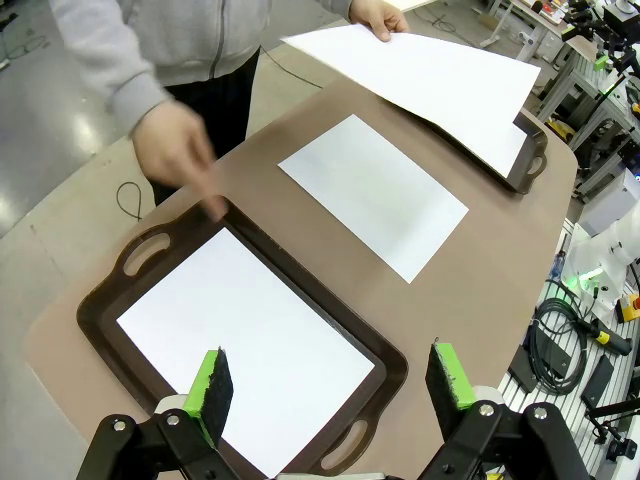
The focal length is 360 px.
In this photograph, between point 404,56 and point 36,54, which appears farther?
point 36,54

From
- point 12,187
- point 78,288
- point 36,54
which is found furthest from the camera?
point 36,54

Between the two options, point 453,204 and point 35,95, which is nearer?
point 453,204

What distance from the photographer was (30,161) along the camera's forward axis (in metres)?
1.502

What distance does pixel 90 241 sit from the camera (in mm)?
1383

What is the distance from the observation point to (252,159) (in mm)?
602

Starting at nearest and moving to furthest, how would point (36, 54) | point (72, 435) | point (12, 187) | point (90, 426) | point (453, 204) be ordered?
point (90, 426), point (453, 204), point (72, 435), point (12, 187), point (36, 54)

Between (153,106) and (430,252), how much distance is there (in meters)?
0.469

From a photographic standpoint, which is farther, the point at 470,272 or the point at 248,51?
the point at 248,51

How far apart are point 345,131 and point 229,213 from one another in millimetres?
286

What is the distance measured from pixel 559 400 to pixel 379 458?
1.710 ft

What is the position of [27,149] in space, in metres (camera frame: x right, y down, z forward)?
(-1.663, -0.537, 1.532)

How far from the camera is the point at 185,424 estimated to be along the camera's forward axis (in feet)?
0.288

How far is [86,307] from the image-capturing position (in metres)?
0.426

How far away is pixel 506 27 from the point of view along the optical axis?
305.3 cm

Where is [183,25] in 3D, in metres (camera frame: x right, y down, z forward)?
(-0.222, -0.360, 0.492)

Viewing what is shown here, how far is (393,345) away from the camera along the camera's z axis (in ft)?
1.549

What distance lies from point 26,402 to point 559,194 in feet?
6.418

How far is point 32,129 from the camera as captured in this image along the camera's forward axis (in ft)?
5.231

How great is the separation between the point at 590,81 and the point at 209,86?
206.1 centimetres

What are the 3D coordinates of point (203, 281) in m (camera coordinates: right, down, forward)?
(-0.162, 0.054, 0.491)

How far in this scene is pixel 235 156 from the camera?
599mm

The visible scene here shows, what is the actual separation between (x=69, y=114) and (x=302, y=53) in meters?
1.530
